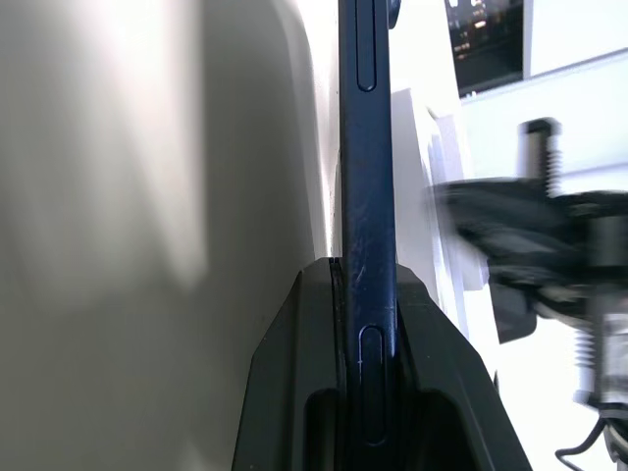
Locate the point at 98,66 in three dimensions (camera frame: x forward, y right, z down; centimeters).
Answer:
(8.0, -4.5, -3.6)

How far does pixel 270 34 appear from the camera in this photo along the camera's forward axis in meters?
0.147

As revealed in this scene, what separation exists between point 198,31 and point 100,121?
0.047 metres

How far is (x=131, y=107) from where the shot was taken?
0.283 feet

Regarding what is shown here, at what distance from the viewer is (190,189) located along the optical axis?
96 millimetres

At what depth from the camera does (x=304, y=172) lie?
15.0cm

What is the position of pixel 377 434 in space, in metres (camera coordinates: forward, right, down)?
(0.061, 0.010, 0.032)

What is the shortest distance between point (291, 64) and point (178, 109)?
0.250ft

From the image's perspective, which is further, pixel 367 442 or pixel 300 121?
pixel 300 121

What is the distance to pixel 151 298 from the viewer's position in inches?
3.21

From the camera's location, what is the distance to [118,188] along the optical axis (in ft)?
0.262

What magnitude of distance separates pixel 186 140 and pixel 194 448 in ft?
0.240

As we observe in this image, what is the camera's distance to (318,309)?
2.78 inches

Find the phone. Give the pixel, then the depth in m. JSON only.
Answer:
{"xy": [367, 176], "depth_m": 0.070}

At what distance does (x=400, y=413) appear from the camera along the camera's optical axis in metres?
0.061

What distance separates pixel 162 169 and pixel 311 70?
108 millimetres

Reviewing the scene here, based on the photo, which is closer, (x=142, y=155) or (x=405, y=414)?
(x=405, y=414)

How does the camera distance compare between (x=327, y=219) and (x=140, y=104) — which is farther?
(x=327, y=219)
